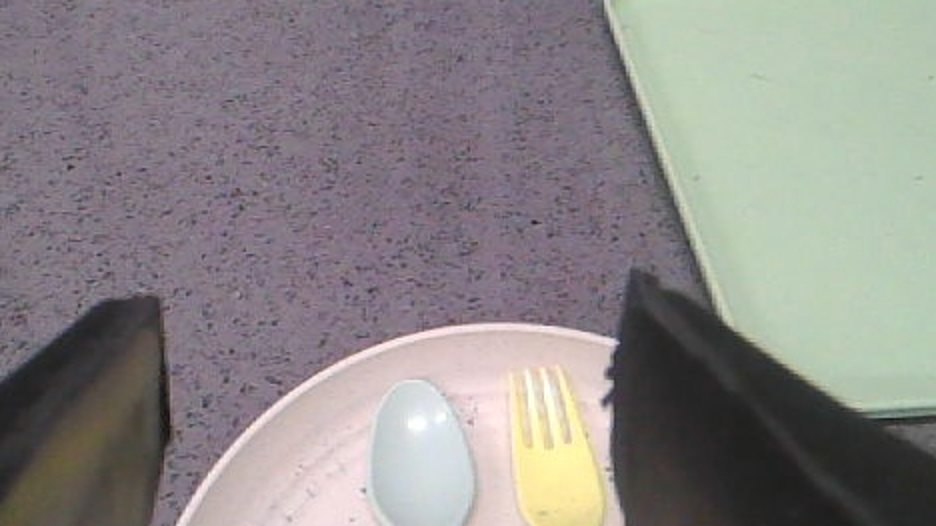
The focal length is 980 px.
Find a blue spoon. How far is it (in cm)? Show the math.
Position in the image: (423, 483)
Edges: (379, 516), (469, 516)
Size in the image = 469 - 379 = 90 px
Physical size ~ 2.7 cm
Depth = focal length * physical size / size in the image = 980 * 2.7 / 90 = 29.4 cm
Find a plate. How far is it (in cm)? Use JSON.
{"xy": [323, 493], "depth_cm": 31.1}
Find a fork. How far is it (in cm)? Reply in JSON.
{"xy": [565, 503], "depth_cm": 29.8}
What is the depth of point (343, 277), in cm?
37.9
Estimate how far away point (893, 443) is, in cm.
7.8
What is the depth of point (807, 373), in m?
0.332
